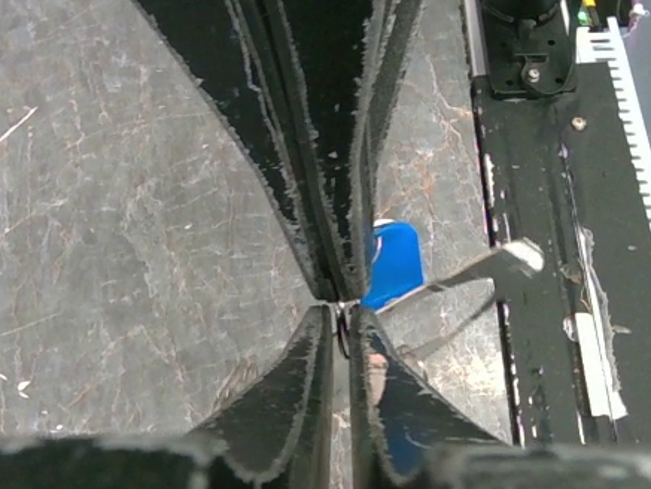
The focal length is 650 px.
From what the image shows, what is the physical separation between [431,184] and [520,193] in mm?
67

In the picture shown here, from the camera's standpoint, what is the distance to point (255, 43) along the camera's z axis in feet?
0.310

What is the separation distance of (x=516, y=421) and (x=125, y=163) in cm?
35.3

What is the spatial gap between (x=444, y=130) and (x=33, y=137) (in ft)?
1.111

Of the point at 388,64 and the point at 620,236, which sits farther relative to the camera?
the point at 620,236

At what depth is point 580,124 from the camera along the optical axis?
49.8cm

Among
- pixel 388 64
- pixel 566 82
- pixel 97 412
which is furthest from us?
pixel 566 82

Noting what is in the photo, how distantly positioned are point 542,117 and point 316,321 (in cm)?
42.9

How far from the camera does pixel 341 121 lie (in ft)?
0.340

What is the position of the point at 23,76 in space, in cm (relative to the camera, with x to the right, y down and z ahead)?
(-26.5, -14.7, 57.1)

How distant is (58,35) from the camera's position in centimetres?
58.9

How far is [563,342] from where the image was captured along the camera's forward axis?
42.9cm

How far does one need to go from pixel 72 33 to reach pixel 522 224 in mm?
430

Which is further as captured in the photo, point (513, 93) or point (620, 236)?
point (513, 93)

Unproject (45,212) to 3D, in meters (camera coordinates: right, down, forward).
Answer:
(-0.218, -0.025, 0.509)

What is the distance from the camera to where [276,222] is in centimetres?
48.8

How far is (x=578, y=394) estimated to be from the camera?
0.414 meters

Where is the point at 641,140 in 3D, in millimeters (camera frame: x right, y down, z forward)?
(246, -81, 490)

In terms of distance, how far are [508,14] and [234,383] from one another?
37.0 centimetres

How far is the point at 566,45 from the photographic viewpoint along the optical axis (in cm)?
52.3

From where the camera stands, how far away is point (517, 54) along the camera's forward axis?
20.49 inches

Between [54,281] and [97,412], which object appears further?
[54,281]

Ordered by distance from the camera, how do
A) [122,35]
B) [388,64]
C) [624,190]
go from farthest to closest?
[122,35], [624,190], [388,64]
